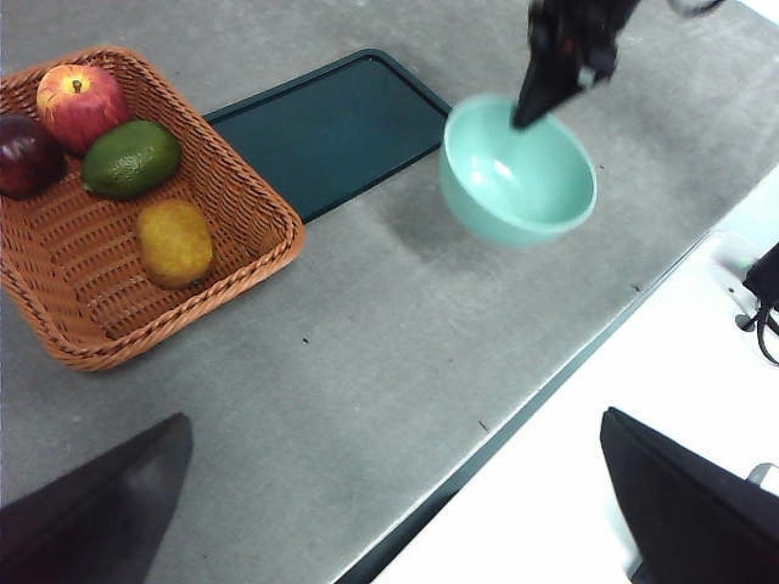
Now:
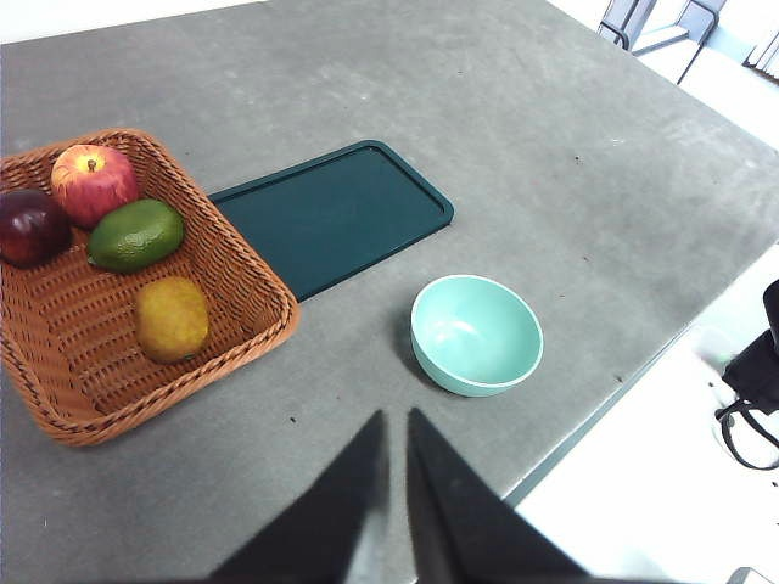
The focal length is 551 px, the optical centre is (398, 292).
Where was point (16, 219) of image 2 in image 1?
[5, 147]
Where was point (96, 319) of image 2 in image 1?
[99, 247]
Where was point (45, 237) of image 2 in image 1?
[37, 165]
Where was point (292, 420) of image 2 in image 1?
[305, 341]
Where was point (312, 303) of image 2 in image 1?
[318, 224]
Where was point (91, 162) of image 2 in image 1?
[77, 83]
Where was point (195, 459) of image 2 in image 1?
[211, 381]
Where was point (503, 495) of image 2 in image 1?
[519, 406]
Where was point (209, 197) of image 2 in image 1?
[204, 117]
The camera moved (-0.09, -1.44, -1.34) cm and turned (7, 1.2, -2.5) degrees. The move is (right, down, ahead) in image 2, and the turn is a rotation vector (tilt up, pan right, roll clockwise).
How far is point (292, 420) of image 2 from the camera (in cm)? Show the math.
Same point in image 1: (305, 341)
Lens distortion: small
Corrected for the turn = (305, 341) rotated by (-7, -1.2, 2.5) degrees = (288, 406)
Shift in y = 406 - 420 = -14 px
Pixels from centre = 406 - 292 = 114 px
Depth = (focal length * move down - pixels from centre * move ahead) / shift = (551 * (-1.44) - 114 * (-1.34)) / (-14) = (-793.44 - (-152.76)) / (-14) = -640.68 / (-14) = 45.8 cm
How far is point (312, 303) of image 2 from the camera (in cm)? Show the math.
Same point in image 1: (318, 224)
Lens distortion: small
Corrected for the turn = (318, 224) rotated by (-7, -1.2, 2.5) degrees = (308, 288)
Shift in y = 288 - 303 = -15 px
Pixels from centre = 288 - 292 = -4 px
Depth = (focal length * move down - pixels from centre * move ahead) / shift = (551 * (-1.44) - (-4) * (-1.34)) / (-15) = (-793.44 - 5.36) / (-15) = -798.8 / (-15) = 53.3 cm
